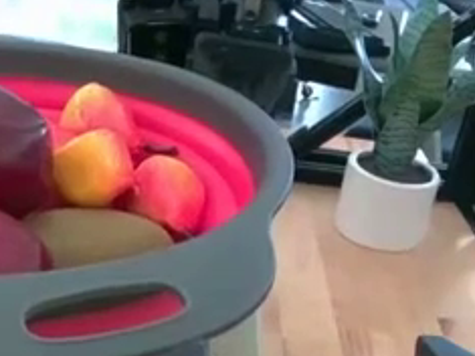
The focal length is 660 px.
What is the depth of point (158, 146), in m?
0.285
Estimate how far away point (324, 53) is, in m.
1.080
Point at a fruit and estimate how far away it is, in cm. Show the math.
Location: (93, 160)
Endpoints: (81, 134), (104, 205)
Size in pixels = sqrt((104 - 81)^2 + (205 - 134)^2) = 75 px
True size: about 2.7 cm
Depth = focal length * true size / size in pixels = 660 * 2.7 / 75 = 23.8 cm
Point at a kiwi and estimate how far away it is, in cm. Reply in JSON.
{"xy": [85, 235], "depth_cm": 21.8}
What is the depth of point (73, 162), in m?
0.232
